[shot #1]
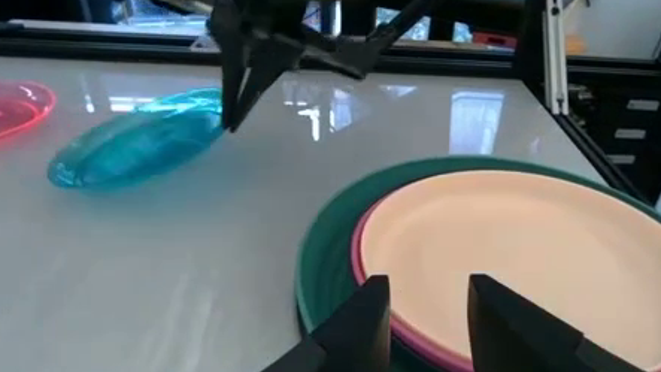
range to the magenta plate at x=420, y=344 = 0.204 metres
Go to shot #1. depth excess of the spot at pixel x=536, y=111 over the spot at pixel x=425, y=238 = 0.264 metres
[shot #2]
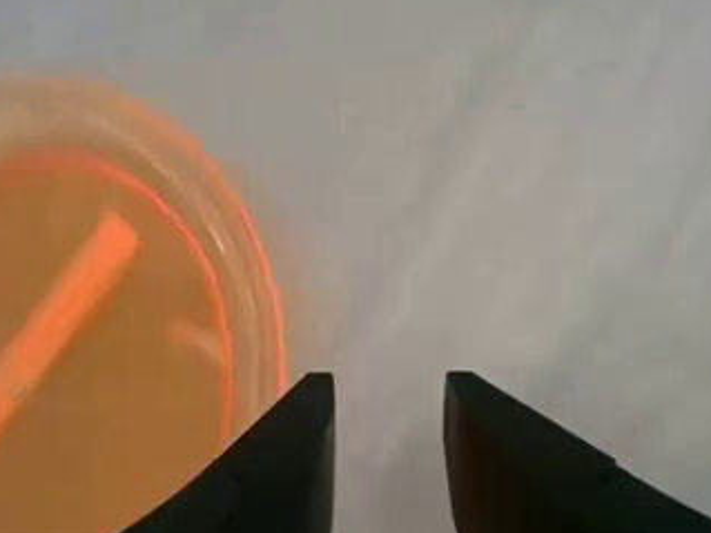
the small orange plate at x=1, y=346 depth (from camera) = 0.197 metres
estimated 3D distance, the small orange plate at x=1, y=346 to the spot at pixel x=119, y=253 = 0.043 metres
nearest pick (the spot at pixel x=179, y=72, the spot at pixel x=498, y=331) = The spot at pixel x=498, y=331
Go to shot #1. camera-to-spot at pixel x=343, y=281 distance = 0.281 metres
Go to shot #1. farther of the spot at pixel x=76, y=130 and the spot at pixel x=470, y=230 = The spot at pixel x=76, y=130
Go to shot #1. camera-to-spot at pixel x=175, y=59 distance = 0.654 metres
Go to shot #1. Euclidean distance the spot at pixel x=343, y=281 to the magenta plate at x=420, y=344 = 0.083 metres
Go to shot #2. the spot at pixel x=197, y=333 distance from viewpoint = 0.185 metres
